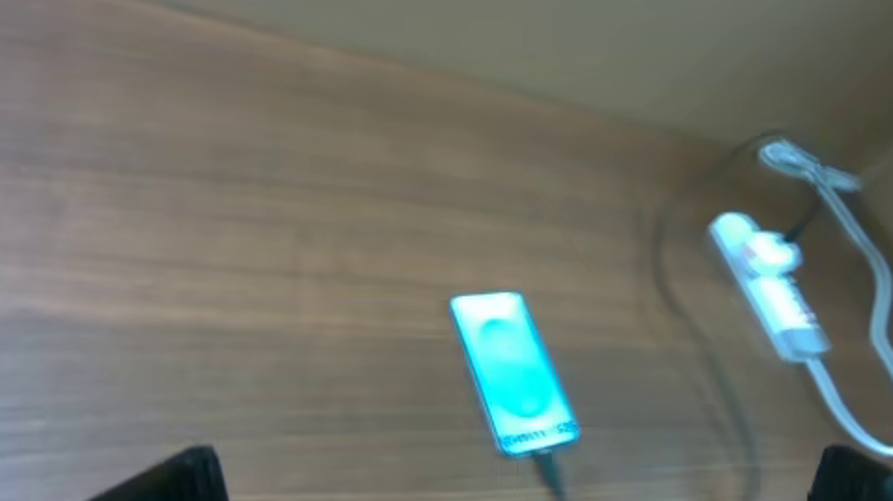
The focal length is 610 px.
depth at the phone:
484mm
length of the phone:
145mm
